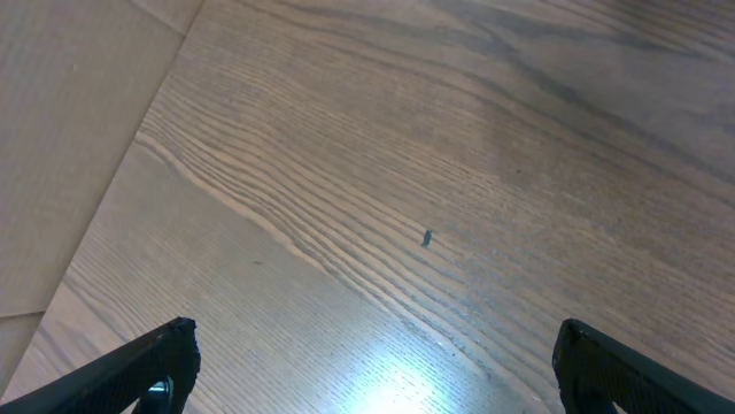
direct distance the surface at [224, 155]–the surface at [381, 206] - 0.184 metres.
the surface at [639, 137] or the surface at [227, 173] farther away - The surface at [227, 173].
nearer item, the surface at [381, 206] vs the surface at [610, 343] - The surface at [610, 343].
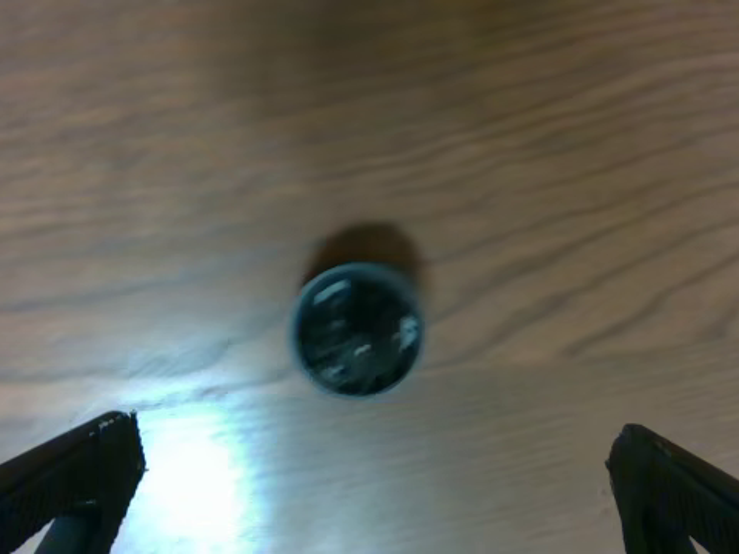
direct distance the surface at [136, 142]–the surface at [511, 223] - 0.151 metres.
